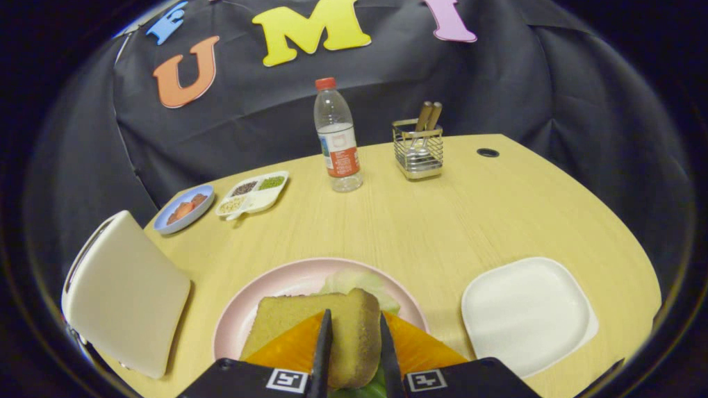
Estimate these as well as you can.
Input: Estimate the real-world distance between the round pink plate at pixel (272, 286) and the square white tray at pixel (526, 314).
A. 13.7 cm
B. 6.8 cm
C. 27.6 cm
Output: C
Input: Estimate the real-world distance between point (364, 335) and point (199, 303).
A. 16.8 cm
B. 25.7 cm
Output: B
Input: Estimate the real-world distance between point (274, 100) and point (193, 112).
A. 65.1 cm
B. 8.5 cm
C. 16.8 cm
D. 33.1 cm
Output: D
Input: Estimate the real-world distance between point (435, 136) and point (515, 259).
A. 27.2 cm
B. 17.0 cm
Output: A
